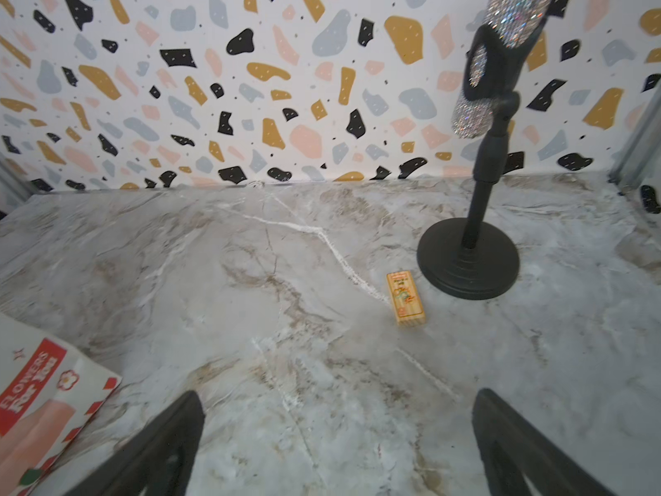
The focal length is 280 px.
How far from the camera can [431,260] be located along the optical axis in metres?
0.326

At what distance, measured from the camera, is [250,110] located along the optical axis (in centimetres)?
46.8

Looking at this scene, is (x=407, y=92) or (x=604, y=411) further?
(x=407, y=92)

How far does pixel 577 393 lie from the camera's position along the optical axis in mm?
228

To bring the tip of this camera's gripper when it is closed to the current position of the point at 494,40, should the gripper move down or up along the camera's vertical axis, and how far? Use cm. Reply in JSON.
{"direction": "up", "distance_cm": 19.2}

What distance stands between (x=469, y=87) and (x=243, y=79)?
0.344 metres

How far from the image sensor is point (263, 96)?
1.472 feet

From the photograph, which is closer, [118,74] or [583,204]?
[583,204]

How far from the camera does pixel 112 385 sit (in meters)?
0.298

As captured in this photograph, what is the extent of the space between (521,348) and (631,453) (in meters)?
0.090

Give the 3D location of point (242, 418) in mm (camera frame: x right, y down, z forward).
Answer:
(-82, 148, 261)

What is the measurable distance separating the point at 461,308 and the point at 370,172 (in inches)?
11.50

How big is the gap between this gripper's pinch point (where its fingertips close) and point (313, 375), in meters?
0.194

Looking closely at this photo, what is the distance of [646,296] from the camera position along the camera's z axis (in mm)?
270

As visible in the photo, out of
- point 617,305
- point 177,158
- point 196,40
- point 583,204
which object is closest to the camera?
point 617,305

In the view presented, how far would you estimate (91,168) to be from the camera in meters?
0.611

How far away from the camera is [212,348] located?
0.314 metres

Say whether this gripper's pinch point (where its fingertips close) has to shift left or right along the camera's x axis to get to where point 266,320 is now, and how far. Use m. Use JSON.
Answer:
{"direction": "left", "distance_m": 0.076}

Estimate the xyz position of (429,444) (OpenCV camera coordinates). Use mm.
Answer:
(80, 149, 223)

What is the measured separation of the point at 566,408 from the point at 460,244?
0.557 feet

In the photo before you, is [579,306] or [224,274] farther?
[224,274]

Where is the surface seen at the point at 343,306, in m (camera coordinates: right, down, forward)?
(0.016, 0.063, 0.321)

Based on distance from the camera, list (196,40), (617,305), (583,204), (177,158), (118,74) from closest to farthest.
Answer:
(617,305) < (583,204) < (196,40) < (118,74) < (177,158)

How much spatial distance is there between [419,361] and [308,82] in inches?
15.39

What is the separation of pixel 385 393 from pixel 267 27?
17.75 inches

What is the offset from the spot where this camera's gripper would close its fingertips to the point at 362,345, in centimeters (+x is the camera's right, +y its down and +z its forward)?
(3.1, 4.5, 19.2)

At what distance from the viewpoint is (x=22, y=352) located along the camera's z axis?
23.6cm
